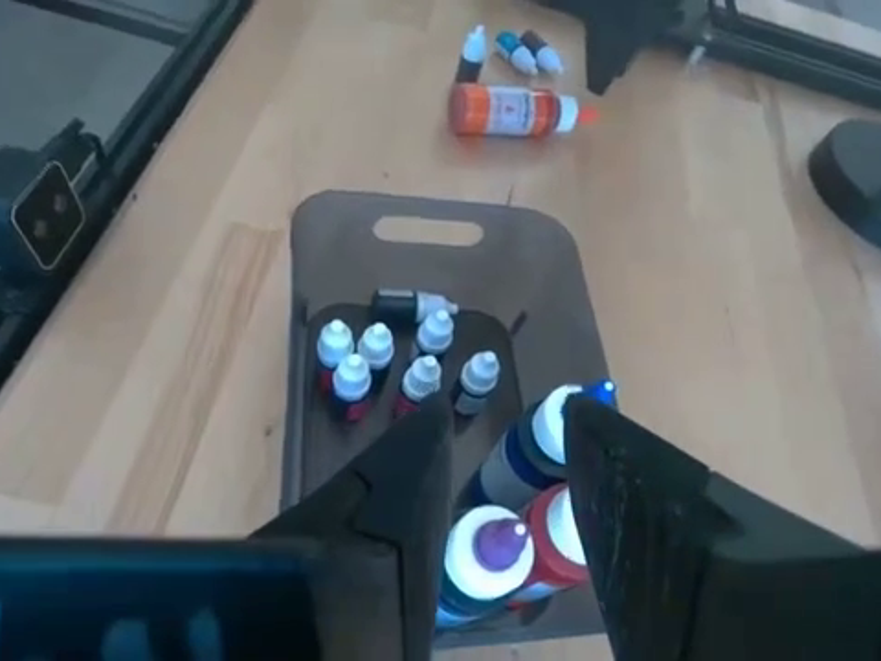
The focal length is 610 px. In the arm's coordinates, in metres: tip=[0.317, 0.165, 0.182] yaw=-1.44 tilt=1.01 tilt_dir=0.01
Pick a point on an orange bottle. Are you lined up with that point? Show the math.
Orange bottle: at (492, 111)
Where the gripper would land if it went straight down: (386, 633)
Gap right in the image ≈ 0.051 m
Gap up in the image ≈ 0.348 m
Image right, in the arm's axes = (cos(yaw), sin(yaw)) = (cos(-1.44), sin(-1.44)) = (0.130, -0.991)
Image up, in the arm's axes = (-sin(yaw), cos(yaw)) = (0.991, 0.130)
Move = gap right × image right + gap up × image up = 0.051 × (0.130, -0.991) + 0.348 × (0.991, 0.130) = (0.351, -0.005) m
Target = tip + move = (0.317, 0.165) + (0.351, -0.005) = (0.668, 0.160) m
Distance to move = √(0.351² + (-0.005)²) = 0.351 m
Lined up (within 0.02 m)? 0.351 ≥ 0.02, so no
